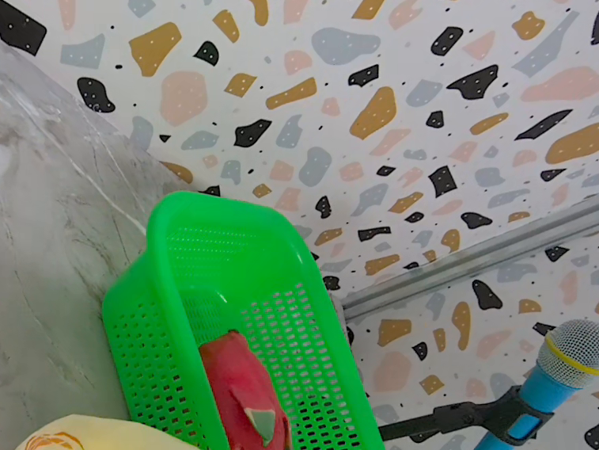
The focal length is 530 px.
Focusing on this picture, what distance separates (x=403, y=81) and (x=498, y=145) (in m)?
0.167

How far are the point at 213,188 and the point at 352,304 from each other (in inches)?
14.37

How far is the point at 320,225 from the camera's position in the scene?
2.577 ft

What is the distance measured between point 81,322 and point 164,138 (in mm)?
270

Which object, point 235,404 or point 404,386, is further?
point 404,386

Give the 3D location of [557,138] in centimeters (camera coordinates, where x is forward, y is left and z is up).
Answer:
(75.3, -26.4, 7.9)

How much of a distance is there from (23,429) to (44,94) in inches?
11.38

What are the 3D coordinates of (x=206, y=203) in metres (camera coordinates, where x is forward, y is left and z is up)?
(0.423, 0.073, 0.015)

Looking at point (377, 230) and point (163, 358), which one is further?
point (377, 230)

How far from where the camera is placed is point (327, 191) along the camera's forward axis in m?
0.734

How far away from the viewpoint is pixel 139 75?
1.749ft

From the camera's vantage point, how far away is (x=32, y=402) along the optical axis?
308 mm

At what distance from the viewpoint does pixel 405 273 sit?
92.3cm

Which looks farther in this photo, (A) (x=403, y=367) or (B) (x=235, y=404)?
(A) (x=403, y=367)

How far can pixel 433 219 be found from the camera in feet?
2.724

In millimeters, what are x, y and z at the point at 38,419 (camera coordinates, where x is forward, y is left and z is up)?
(307, 166, -118)

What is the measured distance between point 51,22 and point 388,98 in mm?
351

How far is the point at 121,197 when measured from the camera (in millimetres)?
496

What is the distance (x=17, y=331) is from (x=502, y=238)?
721 mm

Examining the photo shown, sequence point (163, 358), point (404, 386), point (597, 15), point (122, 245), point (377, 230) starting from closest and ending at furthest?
point (163, 358)
point (122, 245)
point (597, 15)
point (377, 230)
point (404, 386)

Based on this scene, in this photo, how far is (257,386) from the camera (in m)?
0.377

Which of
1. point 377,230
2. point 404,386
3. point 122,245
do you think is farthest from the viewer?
point 404,386

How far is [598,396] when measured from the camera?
79.2cm
